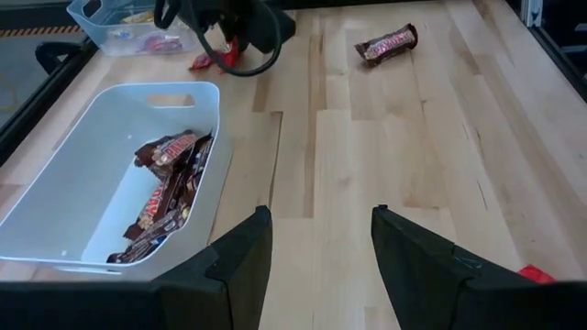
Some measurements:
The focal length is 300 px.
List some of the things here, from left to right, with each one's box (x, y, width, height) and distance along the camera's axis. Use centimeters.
1. white plastic bin: [0, 82, 232, 198]; 28.4 cm
2. white plastic bin: [67, 0, 131, 56]; 47.1 cm
3. brown candy bar: [106, 207, 83, 56]; 26.6 cm
4. brown candy bar: [135, 129, 62, 52]; 28.3 cm
5. red candy wrapper: [139, 33, 44, 20]; 49.2 cm
6. brown candy bar: [185, 138, 28, 67]; 30.6 cm
7. brown candy bar: [355, 24, 63, 43]; 42.2 cm

